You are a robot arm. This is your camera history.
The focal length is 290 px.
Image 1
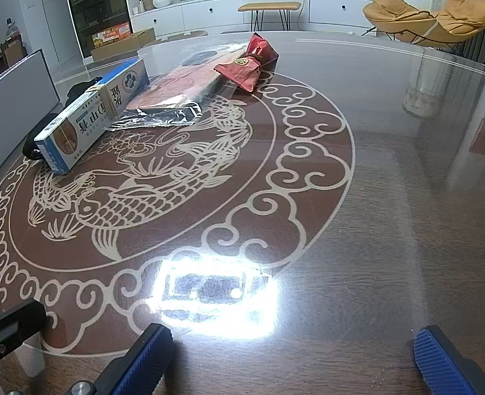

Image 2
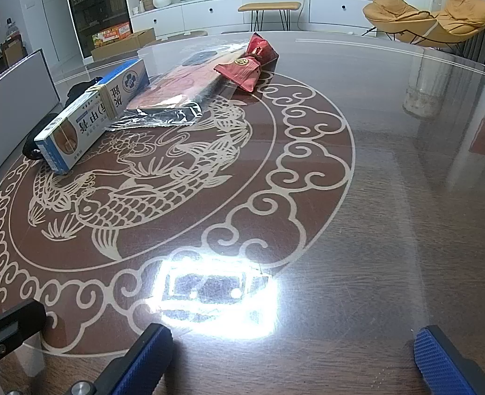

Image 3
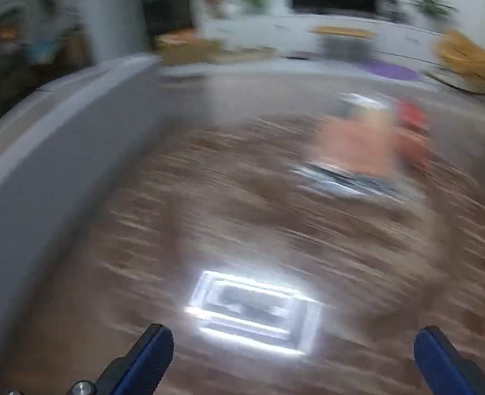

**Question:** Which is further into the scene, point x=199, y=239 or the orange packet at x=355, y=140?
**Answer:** the orange packet at x=355, y=140

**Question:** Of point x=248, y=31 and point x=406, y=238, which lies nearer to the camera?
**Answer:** point x=406, y=238

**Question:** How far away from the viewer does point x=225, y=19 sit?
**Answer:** around 104.9 in

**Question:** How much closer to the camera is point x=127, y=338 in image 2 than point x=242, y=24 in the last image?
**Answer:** 98.5 in

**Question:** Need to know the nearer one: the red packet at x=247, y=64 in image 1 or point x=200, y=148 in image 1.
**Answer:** point x=200, y=148 in image 1

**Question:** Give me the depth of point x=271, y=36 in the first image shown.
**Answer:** around 16.7 in

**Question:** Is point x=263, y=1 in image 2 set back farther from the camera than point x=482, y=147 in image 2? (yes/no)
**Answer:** yes

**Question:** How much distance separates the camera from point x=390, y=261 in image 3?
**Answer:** around 6.7 in

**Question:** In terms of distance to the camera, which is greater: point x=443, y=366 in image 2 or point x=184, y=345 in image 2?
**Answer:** point x=184, y=345 in image 2

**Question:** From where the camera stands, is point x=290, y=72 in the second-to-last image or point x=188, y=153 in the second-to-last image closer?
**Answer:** point x=188, y=153 in the second-to-last image

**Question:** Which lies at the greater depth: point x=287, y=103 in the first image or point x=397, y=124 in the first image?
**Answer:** point x=287, y=103 in the first image

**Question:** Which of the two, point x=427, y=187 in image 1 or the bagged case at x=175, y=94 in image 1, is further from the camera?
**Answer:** the bagged case at x=175, y=94 in image 1

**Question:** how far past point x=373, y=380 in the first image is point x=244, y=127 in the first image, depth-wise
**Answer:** around 5.2 in

